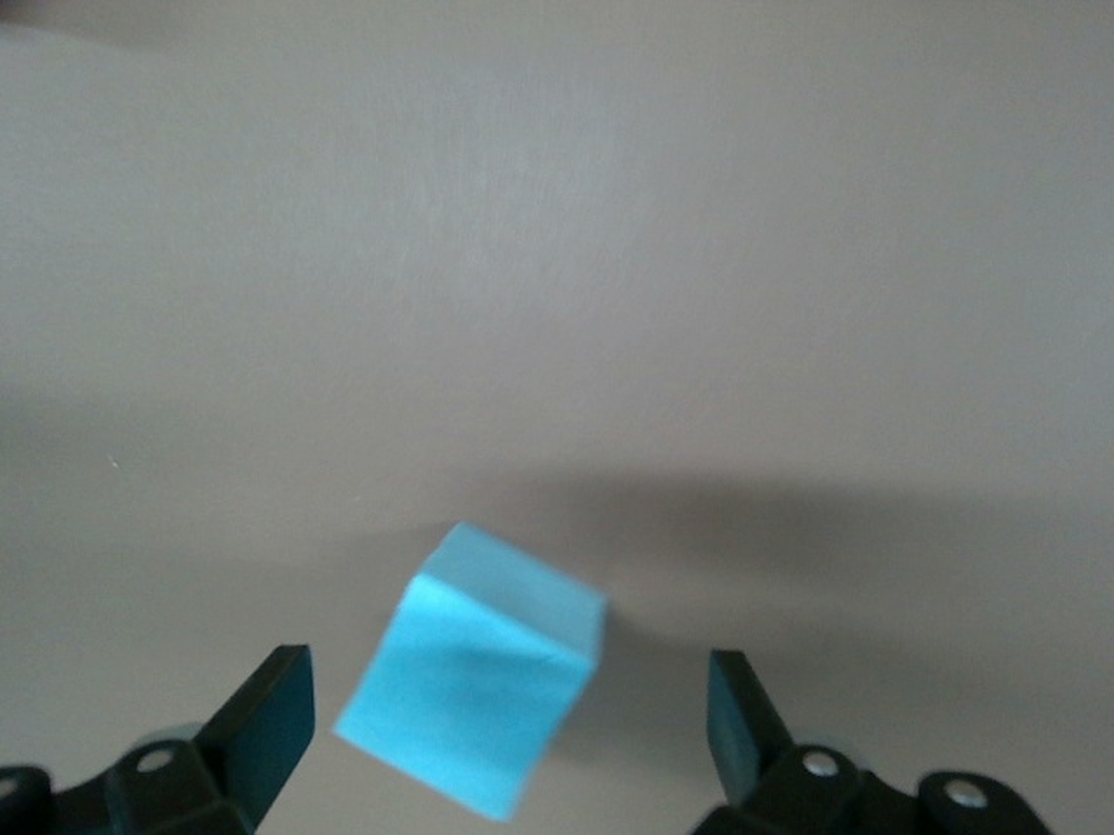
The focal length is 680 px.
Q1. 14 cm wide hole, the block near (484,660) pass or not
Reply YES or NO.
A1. YES

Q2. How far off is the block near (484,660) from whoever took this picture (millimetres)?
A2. 205

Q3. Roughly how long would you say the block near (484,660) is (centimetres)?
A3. 8.5

